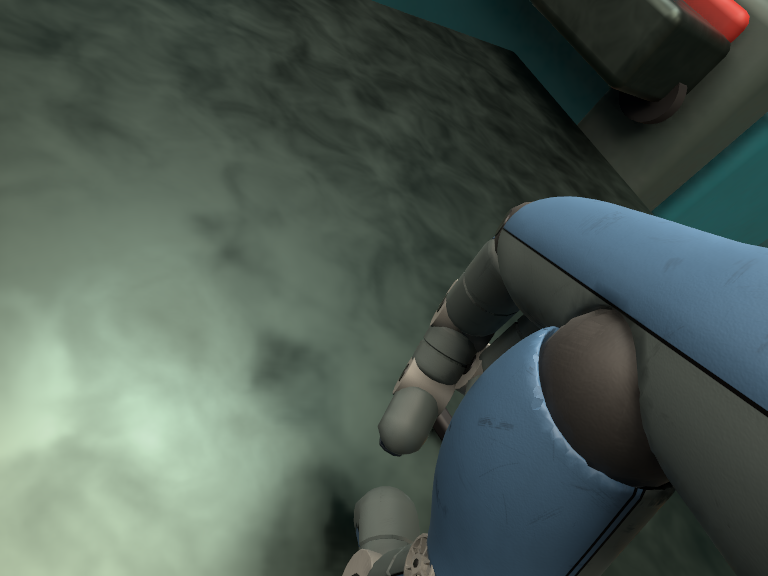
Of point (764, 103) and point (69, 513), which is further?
point (764, 103)

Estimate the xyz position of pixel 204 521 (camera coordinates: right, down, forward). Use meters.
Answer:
(-0.086, 0.112, 0.258)

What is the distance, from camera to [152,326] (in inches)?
12.10

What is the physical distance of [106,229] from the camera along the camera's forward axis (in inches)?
13.07

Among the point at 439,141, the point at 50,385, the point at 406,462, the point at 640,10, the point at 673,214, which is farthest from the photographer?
the point at 673,214

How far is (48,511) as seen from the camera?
0.230 m

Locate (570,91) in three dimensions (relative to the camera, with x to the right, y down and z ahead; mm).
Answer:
(429, -452, 1237)

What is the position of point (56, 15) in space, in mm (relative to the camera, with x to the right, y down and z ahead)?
(-264, -219, 433)

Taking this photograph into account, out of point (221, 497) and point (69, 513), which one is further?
point (221, 497)

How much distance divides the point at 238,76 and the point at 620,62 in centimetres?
57.1

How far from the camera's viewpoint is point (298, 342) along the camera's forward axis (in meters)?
0.352

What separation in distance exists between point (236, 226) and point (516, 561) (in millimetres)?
319

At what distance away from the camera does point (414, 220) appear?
510 mm

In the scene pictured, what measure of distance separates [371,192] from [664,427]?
430mm

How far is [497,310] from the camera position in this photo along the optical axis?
22.5 cm

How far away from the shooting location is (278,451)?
299 mm

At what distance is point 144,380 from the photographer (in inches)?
11.25

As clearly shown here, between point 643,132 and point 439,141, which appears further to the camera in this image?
point 643,132

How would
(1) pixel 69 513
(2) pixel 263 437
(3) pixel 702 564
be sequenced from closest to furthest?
(1) pixel 69 513 → (2) pixel 263 437 → (3) pixel 702 564

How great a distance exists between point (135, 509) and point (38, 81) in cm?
30.9

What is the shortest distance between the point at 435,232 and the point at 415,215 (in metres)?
0.025

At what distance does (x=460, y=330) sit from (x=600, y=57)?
723 millimetres

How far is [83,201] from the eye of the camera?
336mm
